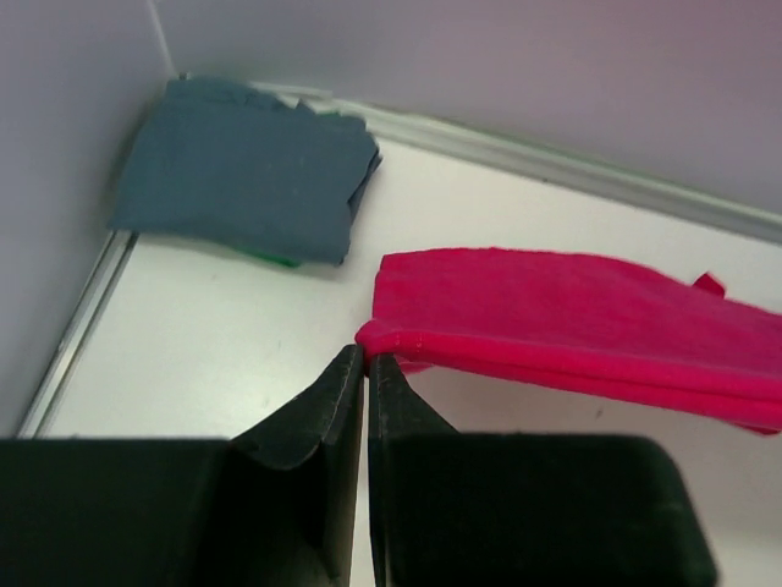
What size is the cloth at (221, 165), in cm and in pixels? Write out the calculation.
Real span ~ 28.1 cm
Endpoints: (133, 147), (362, 196)
Apparent span = sqrt((362 - 133)**2 + (196 - 147)**2) = 234 px
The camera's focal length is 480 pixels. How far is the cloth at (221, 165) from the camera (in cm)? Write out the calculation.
Distance from the camera = focal length * real span / apparent span = 480 * 28.1 / 234 = 57.6 cm
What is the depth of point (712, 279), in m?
0.608
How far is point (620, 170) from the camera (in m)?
0.672
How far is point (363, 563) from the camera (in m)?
0.463
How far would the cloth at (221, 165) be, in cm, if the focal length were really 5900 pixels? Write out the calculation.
Distance from the camera = focal length * real span / apparent span = 5900 * 28.1 / 234 = 708.5 cm
